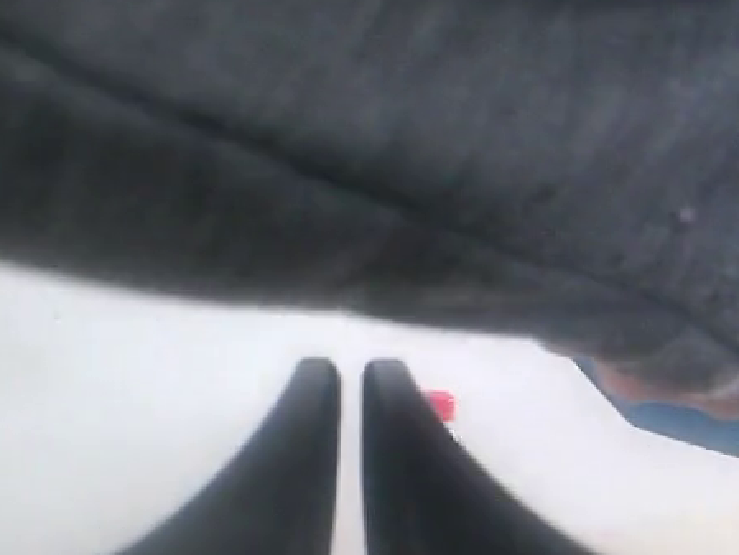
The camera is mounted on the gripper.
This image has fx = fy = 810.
the spot at pixel <395, 549> range from camera: 0.068m
farther from lens, the spot at pixel <89, 297> or the spot at pixel <703, 508>: the spot at pixel <703, 508>
viewer distance to the spot at pixel <12, 509>: 0.688m
the spot at pixel <527, 387> camera range: 0.904m
